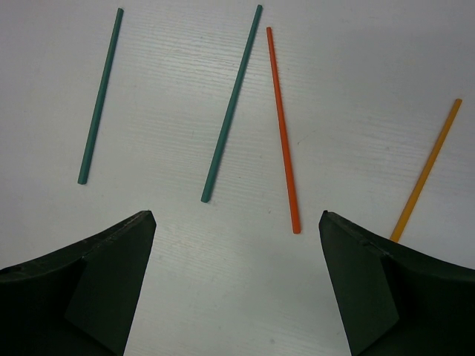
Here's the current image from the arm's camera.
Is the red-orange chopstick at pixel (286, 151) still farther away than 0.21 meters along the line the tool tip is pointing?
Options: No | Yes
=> No
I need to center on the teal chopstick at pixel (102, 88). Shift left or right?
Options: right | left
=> left
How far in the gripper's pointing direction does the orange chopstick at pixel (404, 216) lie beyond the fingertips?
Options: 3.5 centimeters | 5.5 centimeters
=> 5.5 centimeters
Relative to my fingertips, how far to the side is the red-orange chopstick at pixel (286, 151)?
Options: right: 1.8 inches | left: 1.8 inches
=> right: 1.8 inches
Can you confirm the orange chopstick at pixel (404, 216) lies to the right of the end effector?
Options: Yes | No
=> Yes
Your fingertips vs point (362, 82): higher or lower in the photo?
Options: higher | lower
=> lower
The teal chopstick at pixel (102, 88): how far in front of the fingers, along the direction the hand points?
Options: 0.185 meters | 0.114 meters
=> 0.185 meters
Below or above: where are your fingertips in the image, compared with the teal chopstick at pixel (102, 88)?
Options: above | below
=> below
